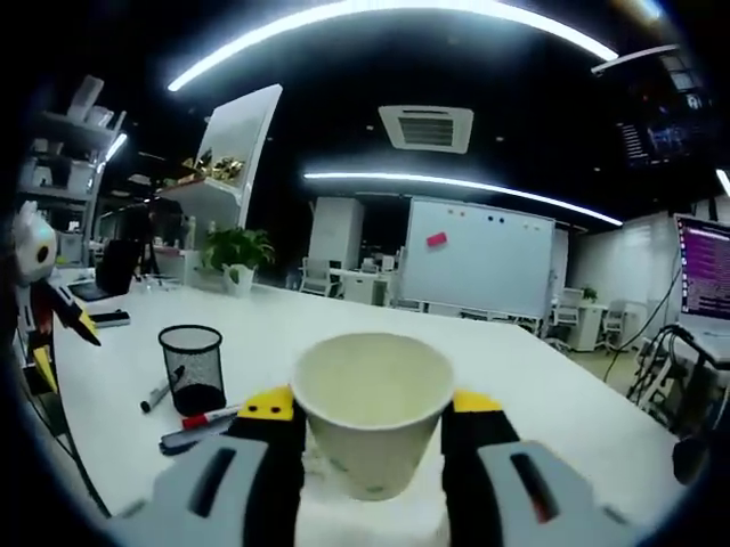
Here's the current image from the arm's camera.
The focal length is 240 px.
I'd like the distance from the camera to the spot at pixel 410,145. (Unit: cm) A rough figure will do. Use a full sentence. The distance between the camera and the spot at pixel 410,145 comes out to 264 centimeters.
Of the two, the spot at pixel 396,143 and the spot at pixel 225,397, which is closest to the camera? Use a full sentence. Of the spot at pixel 396,143 and the spot at pixel 225,397, the lower depth value goes to the spot at pixel 225,397.
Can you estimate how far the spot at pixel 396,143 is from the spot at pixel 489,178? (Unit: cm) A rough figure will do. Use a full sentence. The straight-line distance between the spot at pixel 489,178 and the spot at pixel 396,143 is 176 centimeters.
